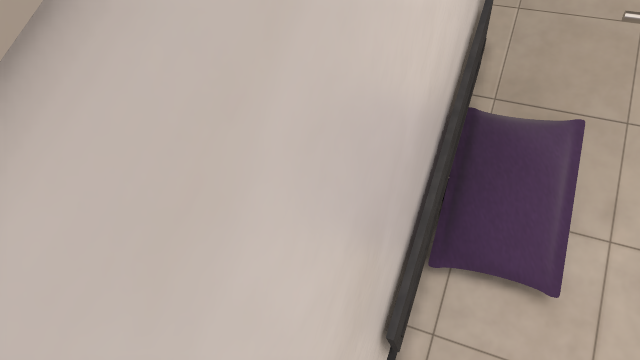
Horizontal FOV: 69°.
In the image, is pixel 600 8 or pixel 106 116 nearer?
pixel 106 116

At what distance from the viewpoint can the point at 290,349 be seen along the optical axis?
33.9cm

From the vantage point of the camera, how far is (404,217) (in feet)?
2.673

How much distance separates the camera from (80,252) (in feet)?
0.407

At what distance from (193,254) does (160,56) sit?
78 millimetres

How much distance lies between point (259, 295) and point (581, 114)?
1.524m

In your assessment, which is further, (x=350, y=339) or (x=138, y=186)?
(x=350, y=339)

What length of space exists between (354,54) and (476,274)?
1.174 metres

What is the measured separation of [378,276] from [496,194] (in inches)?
30.73

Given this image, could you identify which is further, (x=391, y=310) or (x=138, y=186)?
(x=391, y=310)

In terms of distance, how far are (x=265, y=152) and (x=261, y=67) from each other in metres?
0.042

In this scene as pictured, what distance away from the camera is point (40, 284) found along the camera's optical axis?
11.4 cm

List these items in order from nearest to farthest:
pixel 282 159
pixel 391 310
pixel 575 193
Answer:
pixel 282 159 < pixel 391 310 < pixel 575 193

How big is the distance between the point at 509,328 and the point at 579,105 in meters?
0.755

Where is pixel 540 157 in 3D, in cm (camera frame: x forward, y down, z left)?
(134.6, -6.6, -64.2)

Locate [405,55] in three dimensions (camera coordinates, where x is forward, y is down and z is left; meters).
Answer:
(0.468, -0.126, -0.087)

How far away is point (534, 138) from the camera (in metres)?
1.377

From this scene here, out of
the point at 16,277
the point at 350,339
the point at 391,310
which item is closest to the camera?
the point at 16,277

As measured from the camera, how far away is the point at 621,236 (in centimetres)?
130.7

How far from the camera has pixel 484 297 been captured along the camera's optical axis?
1.310 metres

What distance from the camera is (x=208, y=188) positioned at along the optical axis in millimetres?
177

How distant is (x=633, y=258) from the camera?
127.8 cm

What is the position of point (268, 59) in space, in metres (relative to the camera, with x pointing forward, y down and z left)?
(0.196, -0.051, 0.022)
